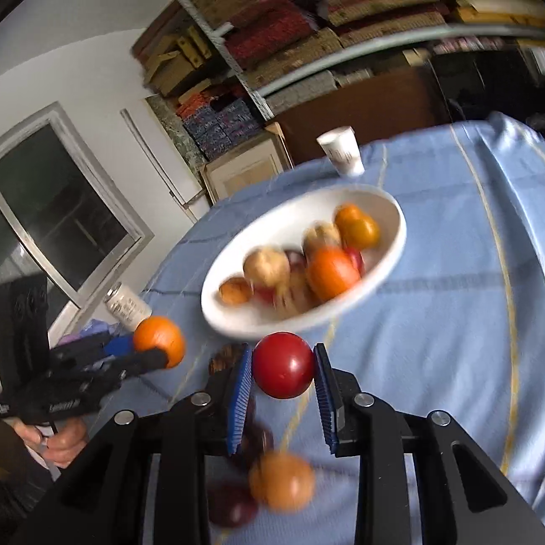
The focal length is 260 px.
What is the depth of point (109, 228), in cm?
125.5
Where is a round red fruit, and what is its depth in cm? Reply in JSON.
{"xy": [284, 366], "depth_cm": 11.1}
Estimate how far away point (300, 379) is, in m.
0.11
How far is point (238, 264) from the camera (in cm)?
37.4
